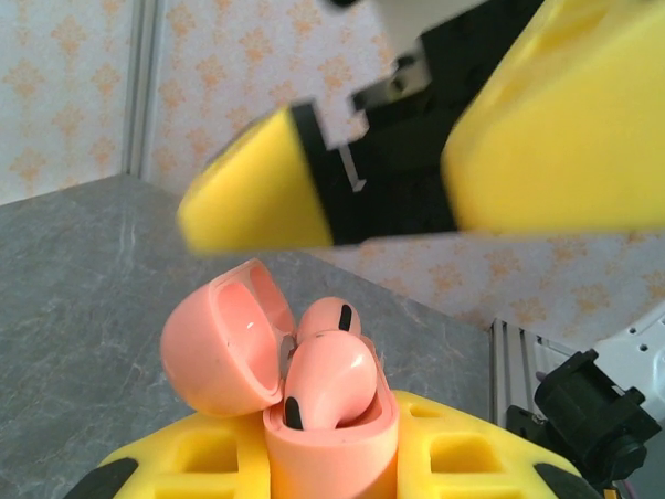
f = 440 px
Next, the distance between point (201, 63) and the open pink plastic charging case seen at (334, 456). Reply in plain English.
80cm
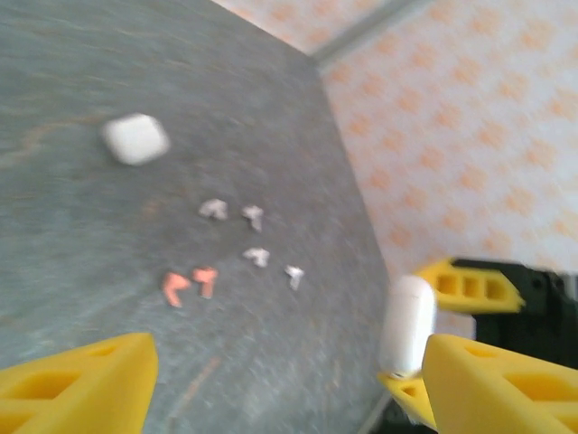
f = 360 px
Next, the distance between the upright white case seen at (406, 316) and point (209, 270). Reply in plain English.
26cm
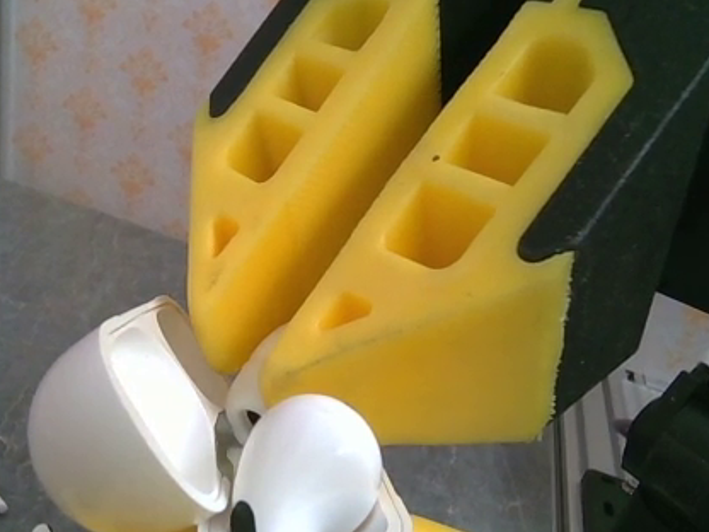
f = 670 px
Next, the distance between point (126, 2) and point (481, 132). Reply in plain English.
74cm
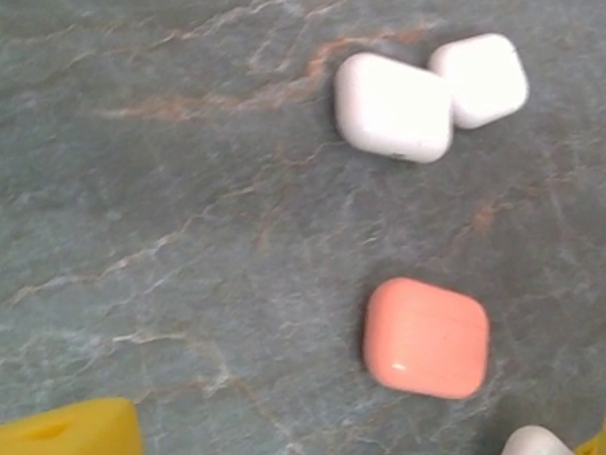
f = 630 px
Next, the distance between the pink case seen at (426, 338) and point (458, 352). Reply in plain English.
2cm
